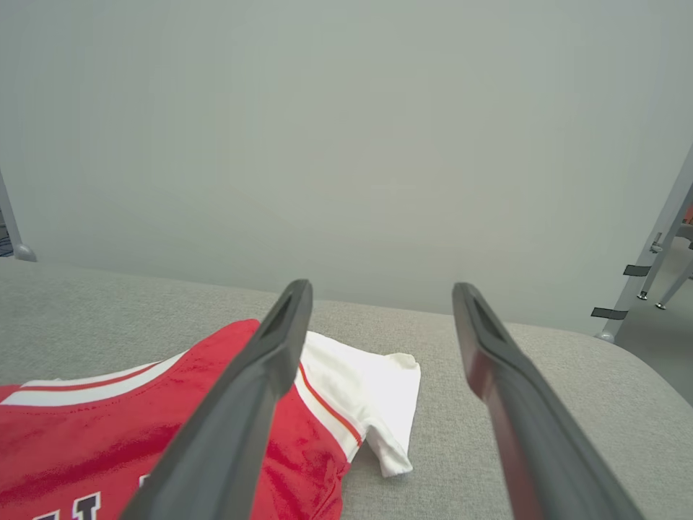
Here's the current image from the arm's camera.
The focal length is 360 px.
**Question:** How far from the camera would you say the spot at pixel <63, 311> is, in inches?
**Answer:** roughly 14.1 inches

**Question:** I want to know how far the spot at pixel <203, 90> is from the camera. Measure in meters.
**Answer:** roughly 0.560 meters

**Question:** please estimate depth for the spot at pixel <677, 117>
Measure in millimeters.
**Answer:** roughly 468 millimeters

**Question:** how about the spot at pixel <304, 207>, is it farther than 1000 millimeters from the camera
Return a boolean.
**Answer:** false

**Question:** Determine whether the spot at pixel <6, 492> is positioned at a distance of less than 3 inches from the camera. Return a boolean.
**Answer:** false

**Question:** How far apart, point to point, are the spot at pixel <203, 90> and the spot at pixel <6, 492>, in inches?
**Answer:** roughly 21.2 inches

